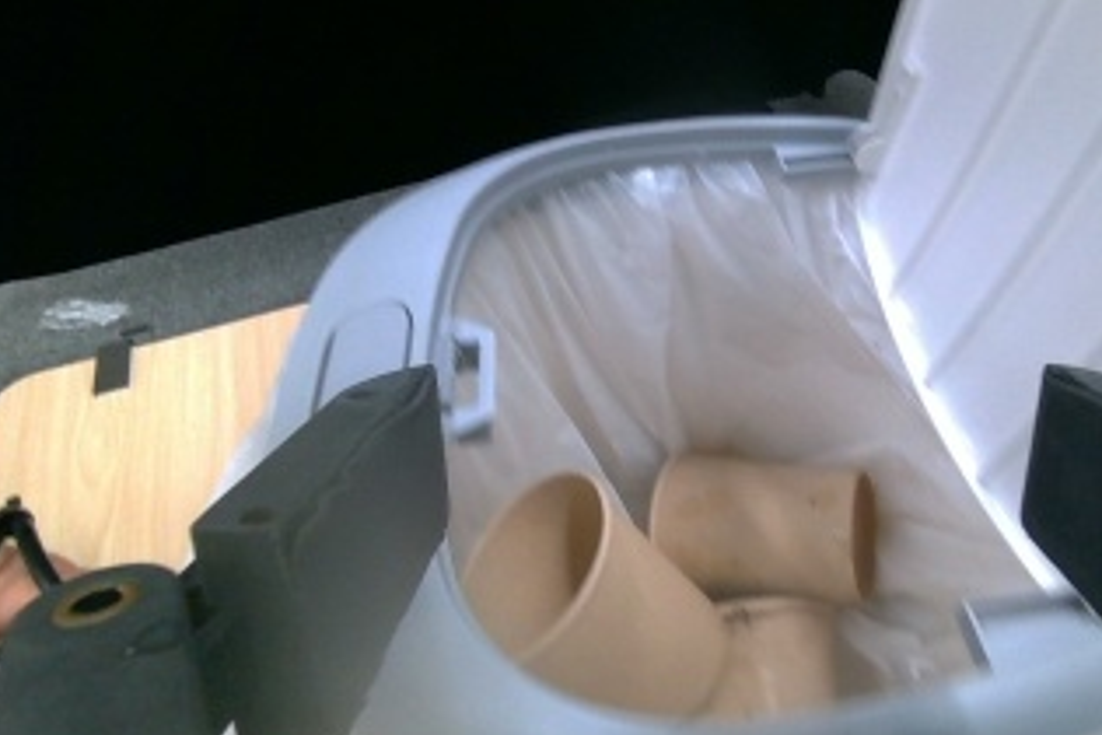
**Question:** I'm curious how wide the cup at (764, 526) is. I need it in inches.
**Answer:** Just about 2.1 in.

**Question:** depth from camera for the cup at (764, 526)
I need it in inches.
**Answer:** It's roughly 12.1 in from the lens.

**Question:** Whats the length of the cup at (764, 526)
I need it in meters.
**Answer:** It measures roughly 0.091 m.

